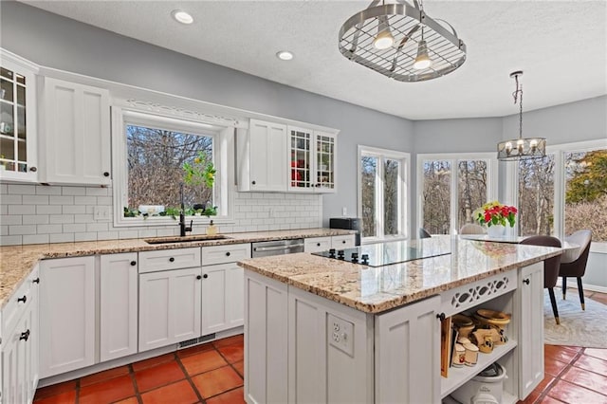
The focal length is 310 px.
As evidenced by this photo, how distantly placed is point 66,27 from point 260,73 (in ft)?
5.91

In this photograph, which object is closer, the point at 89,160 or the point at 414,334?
the point at 414,334

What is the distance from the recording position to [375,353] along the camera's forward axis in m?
1.16

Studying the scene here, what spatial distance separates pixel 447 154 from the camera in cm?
559

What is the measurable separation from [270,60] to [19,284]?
9.30 feet

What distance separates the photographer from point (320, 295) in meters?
1.30

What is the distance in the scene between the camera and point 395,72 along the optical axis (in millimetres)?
1802

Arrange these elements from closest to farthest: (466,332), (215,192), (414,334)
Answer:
1. (414,334)
2. (466,332)
3. (215,192)

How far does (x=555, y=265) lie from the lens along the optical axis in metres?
3.07

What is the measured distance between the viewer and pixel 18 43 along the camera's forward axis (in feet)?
7.94

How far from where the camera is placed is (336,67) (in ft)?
11.5

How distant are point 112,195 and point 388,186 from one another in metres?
4.22

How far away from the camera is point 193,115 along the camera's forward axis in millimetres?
3172

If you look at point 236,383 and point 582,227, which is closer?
point 236,383

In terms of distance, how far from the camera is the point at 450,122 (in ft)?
18.4

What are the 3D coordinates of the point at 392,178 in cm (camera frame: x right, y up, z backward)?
(158, 42, -560)

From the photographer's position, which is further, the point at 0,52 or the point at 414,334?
the point at 0,52

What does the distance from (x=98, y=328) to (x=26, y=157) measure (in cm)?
132

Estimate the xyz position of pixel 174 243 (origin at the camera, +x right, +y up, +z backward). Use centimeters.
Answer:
(-114, -37, -278)

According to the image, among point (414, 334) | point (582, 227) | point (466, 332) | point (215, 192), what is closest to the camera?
point (414, 334)

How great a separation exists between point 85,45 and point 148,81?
530 mm

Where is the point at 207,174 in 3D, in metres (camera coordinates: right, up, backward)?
(-1.00, 0.28, -3.24)

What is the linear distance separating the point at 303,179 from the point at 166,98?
1737 millimetres
